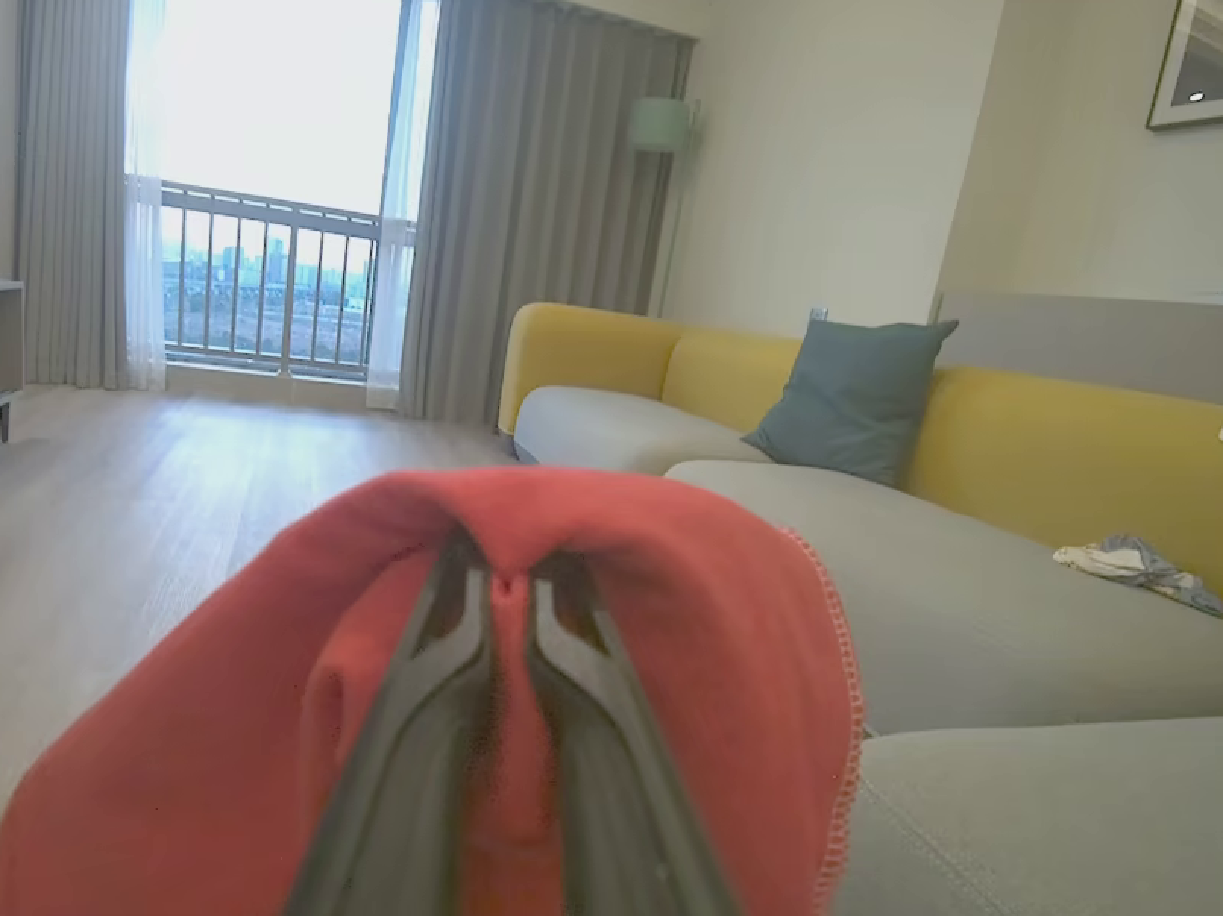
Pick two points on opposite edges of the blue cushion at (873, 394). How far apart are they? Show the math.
Physical span ≈ 36.2 cm
Edges: (795, 367), (923, 411)
Span in pixels = √((923 − 795)² + (411 − 367)²) = 135 px
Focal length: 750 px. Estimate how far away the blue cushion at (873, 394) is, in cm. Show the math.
Distance = focal length × physical span ÷ span in pixels = 750 × 36.2 ÷ 135 = 201.1 cm
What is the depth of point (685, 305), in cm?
362.0
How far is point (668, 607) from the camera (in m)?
0.10
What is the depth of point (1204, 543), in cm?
119.5
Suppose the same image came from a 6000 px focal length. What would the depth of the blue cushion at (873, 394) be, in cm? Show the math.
Distance = focal length × physical span ÷ span in pixels = 6000 × 36.2 ÷ 135 = 1608.9 cm
